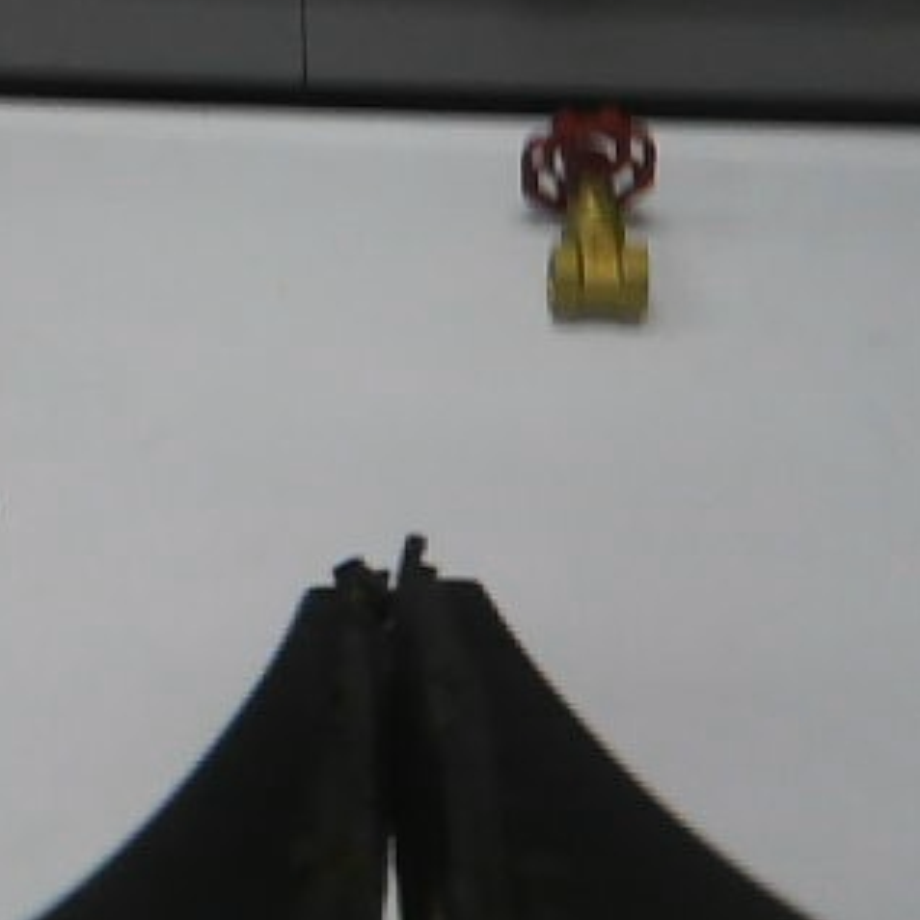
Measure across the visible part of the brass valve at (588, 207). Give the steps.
Actual size ≈ 7.7 cm
Edge pixels: (588, 114), (588, 316)
Size in the image = 316 - 114 = 202 px
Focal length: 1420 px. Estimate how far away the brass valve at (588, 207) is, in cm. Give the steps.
Depth = focal length * actual size / size in the image = 1420 * 7.7 / 202 = 54.1 cm
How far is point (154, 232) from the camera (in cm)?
54.5
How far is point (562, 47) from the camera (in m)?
0.594
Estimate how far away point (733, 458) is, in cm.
46.0
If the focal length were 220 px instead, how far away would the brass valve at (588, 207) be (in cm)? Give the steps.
Depth = focal length * actual size / size in the image = 220 * 7.7 / 202 = 8.4 cm
